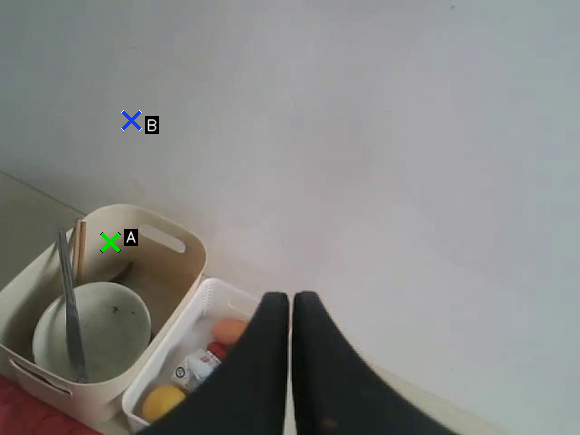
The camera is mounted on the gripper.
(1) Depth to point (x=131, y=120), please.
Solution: 61.6cm, roughly.
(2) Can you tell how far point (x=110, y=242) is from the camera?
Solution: Looks like 67.5cm.
